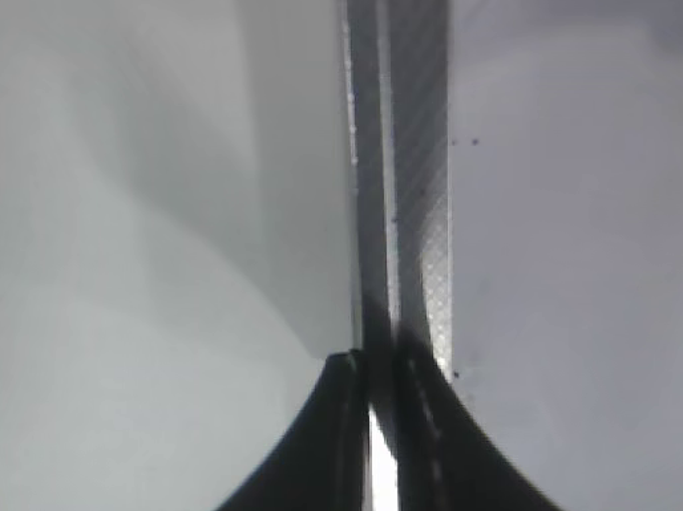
Camera distance of the spot at (x=670, y=37), in centimetres? A rough figure will do. Answer in JSON.
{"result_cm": 11}
Which is nearer to the camera, would you say: the spot at (x=401, y=55) or the spot at (x=638, y=410)? Answer in JSON.
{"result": "spot at (x=401, y=55)"}
what depth is the spot at (x=356, y=37) at
In centimetres, please. A rough figure will do. Answer in JSON.
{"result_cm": 11}
Say the depth of the spot at (x=112, y=238). In centimetres, please. A rough figure will do. Answer in JSON.
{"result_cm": 12}
Between the spot at (x=112, y=238) and the spot at (x=630, y=101), how far is it, in centimetres? A rough figure will do. Answer in JSON.
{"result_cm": 10}
